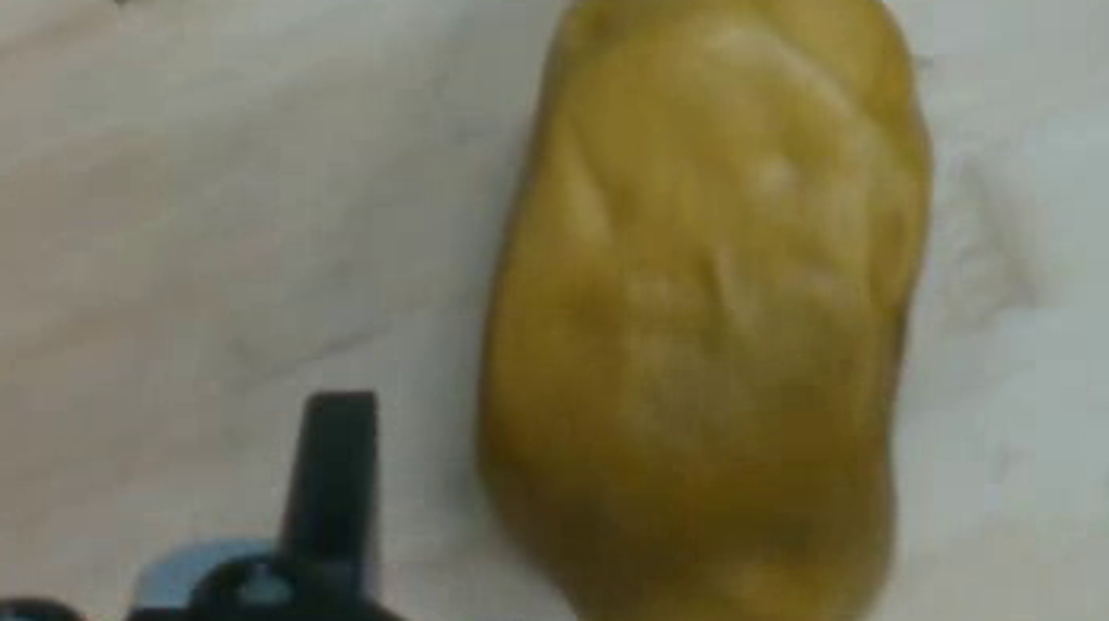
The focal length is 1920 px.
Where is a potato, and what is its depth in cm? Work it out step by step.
Pixel: (709, 294)
Opposite edges: (496, 286), (904, 335)
Apparent span = √((904 - 496)² + (335 - 286)²) = 411 px
Actual span ≈ 4.9 cm
Distance = focal length · actual span / apparent span = 1920 · 4.9 / 411 = 22.9 cm
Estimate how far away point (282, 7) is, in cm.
29.0
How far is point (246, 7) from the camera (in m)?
0.29
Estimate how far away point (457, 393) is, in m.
0.28
